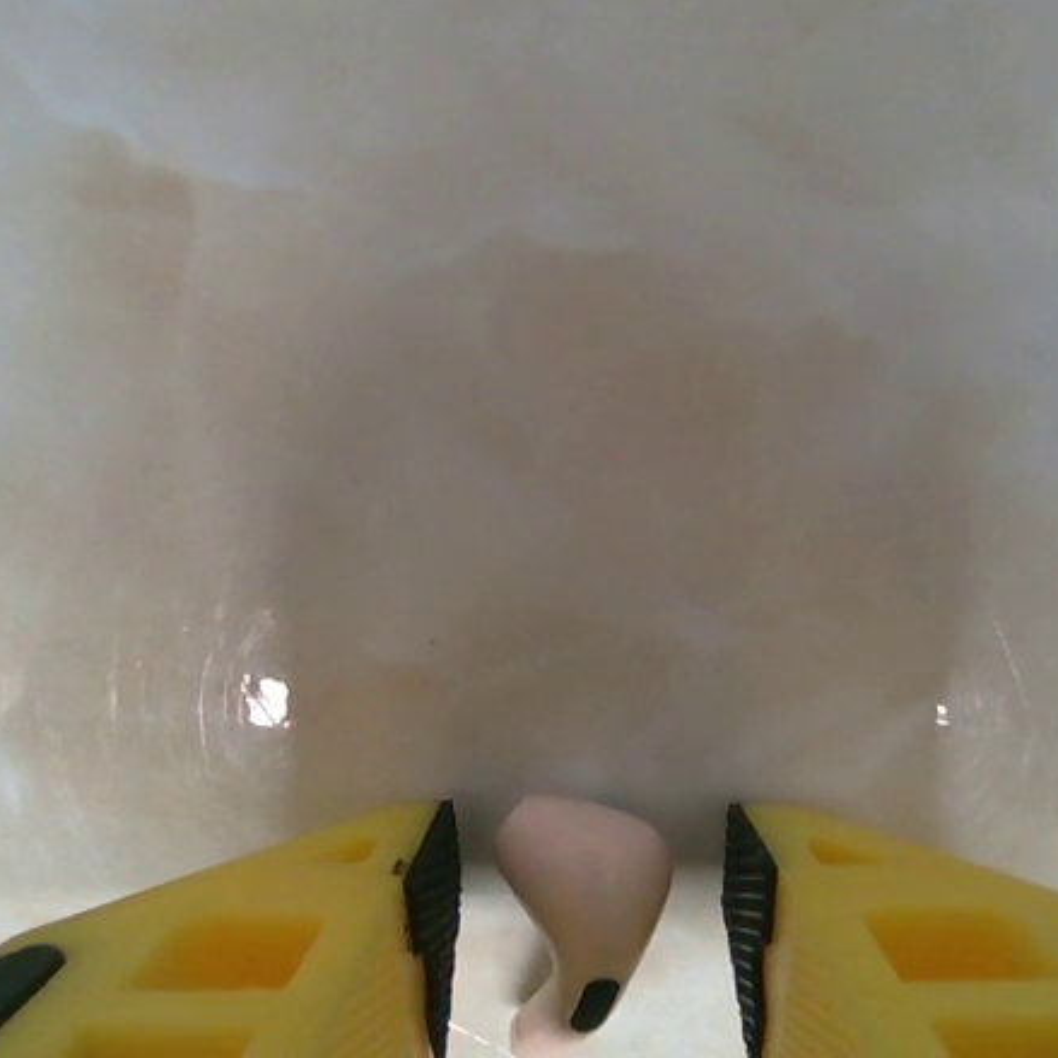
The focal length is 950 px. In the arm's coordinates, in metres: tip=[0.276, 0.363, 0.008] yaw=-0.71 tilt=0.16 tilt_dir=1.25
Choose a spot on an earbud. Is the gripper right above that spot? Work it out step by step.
Earbud: pixel (591, 871)
Spot straight below the gripper: (594, 847)
Error right in the picture ≈ -0.001 m
Error up in the picture ≈ 0.002 m
Picture right, in the arm's axes = (cos(yaw), sin(yaw)) = (cos(-0.71), sin(-0.71)) = (0.758, -0.652)
Picture up, in the arm's axes = (-sin(yaw), cos(yaw)) = (0.652, 0.758)
Move = error right · picture right + error up · picture up = -0.001 · (0.758, -0.652) + 0.002 · (0.652, 0.758) = (0.001, 0.002) m
Target = tip + move = (0.276, 0.363) + (0.001, 0.002) = (0.277, 0.365) m
Length of the move = √(0.001² + 0.002²) = 0.002 m
Lined up (within 0.02 m)? 0.002 < 0.02, so yes
